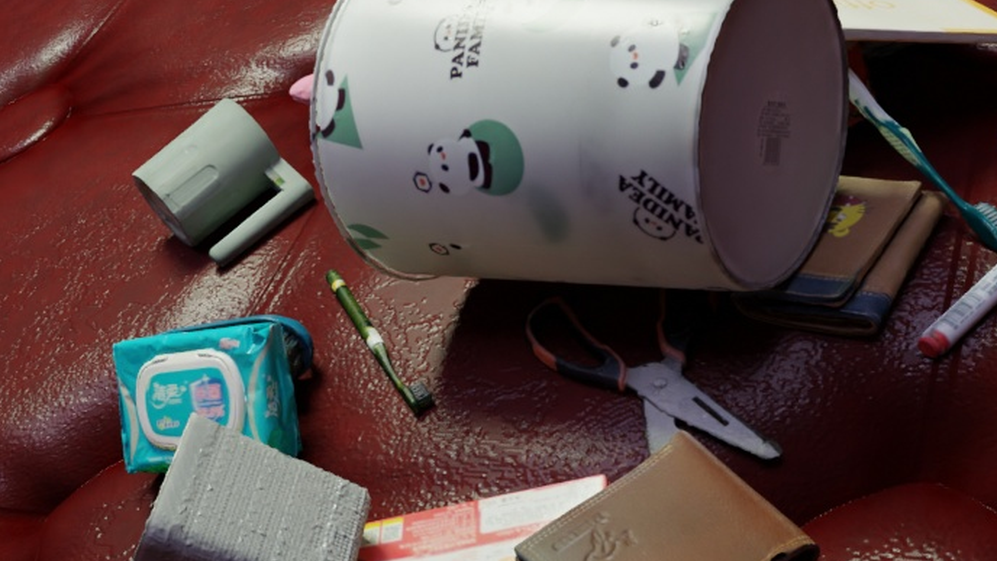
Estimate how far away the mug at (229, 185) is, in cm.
111.4
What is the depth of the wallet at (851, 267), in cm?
79.3
